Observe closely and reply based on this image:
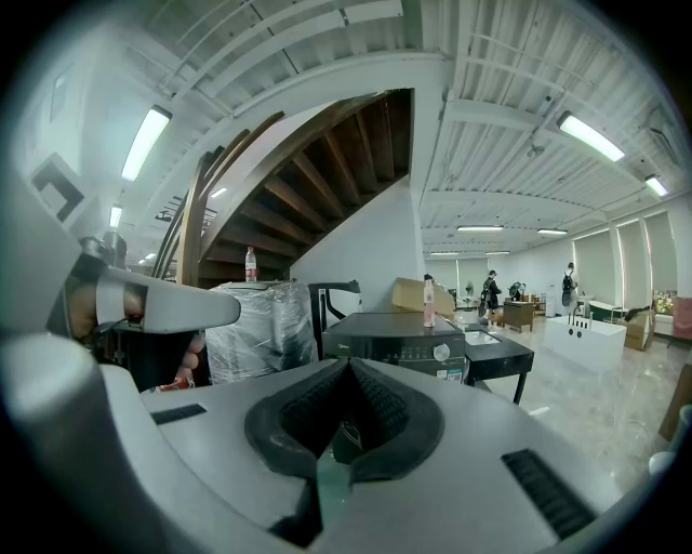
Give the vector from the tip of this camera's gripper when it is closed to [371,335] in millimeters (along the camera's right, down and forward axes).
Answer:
(91, 173, 520)

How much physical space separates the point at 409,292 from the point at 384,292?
2.022 feet

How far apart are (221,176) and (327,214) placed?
1204mm

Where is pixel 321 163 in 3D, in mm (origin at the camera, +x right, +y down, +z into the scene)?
(-247, -998, 1230)

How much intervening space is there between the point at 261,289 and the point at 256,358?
1.251 ft

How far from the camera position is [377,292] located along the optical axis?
2.033 m

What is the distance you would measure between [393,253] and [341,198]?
935mm

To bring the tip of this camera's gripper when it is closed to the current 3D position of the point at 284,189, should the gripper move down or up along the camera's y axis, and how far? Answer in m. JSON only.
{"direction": "up", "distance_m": 0.799}

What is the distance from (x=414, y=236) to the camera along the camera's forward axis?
6.534 ft

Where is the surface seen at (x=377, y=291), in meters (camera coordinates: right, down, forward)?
(0.349, 0.156, 2.034)

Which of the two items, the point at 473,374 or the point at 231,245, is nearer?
the point at 473,374

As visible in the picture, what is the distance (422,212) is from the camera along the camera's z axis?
3275 mm

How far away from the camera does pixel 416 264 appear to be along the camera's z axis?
78.05 inches

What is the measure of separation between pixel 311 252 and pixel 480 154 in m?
2.605

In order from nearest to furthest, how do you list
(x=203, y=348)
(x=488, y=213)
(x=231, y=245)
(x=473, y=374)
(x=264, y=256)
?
(x=473, y=374), (x=203, y=348), (x=231, y=245), (x=264, y=256), (x=488, y=213)

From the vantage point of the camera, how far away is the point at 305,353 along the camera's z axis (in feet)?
3.274

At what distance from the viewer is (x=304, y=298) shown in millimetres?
1084

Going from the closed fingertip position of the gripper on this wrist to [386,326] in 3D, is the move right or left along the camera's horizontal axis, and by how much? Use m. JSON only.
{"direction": "right", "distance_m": 0.183}

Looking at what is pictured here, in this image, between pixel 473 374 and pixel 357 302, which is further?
pixel 357 302

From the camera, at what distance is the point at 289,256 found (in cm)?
213.0

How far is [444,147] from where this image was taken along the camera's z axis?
1468 mm

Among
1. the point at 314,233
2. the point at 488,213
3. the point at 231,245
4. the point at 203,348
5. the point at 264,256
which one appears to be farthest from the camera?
the point at 488,213

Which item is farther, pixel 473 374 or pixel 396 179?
pixel 396 179

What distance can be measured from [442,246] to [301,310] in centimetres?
449.1

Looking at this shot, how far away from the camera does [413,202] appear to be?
80.73 inches

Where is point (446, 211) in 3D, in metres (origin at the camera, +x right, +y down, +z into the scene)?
(2.089, -1.479, 3.119)

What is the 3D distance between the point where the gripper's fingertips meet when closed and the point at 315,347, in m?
1.195
